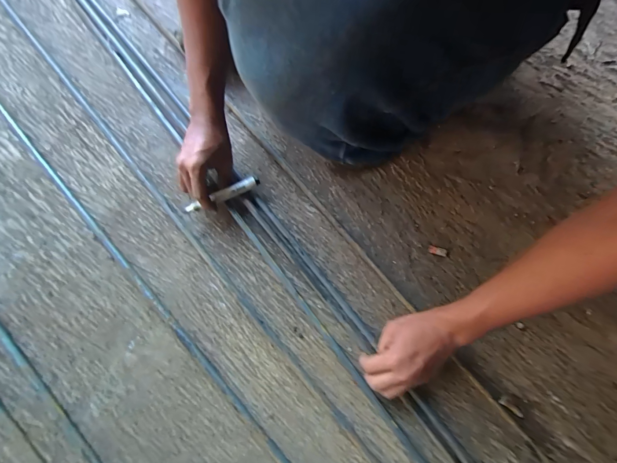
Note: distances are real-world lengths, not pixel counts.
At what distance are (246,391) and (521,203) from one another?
541 mm

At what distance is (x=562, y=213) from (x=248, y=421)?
1.973 feet

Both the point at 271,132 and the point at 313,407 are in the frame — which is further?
the point at 271,132

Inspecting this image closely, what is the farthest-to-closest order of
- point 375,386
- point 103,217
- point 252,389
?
point 103,217
point 252,389
point 375,386

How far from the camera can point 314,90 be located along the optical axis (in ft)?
0.488

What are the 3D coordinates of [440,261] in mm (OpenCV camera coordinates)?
(215, 49, 497)

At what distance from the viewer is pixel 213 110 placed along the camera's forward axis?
1.408 ft

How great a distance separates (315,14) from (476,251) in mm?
477

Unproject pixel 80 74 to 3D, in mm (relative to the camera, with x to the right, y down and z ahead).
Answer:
(-424, -291, 565)

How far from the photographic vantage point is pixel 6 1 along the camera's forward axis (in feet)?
1.931

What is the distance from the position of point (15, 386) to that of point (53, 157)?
1.199ft

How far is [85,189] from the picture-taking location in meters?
0.511

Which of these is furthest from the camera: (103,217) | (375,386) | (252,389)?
(103,217)

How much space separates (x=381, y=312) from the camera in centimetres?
47.8

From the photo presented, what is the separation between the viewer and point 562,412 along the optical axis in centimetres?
45.0

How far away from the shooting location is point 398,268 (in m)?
0.492

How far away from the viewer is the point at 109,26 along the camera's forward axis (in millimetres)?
574

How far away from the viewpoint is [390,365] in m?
0.396

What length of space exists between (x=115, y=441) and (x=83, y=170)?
1.399 feet

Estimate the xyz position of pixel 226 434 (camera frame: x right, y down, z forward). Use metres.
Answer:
(-0.119, 0.293, 0.441)

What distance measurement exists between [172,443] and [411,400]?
1.153ft

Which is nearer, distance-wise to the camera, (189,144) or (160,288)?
(189,144)
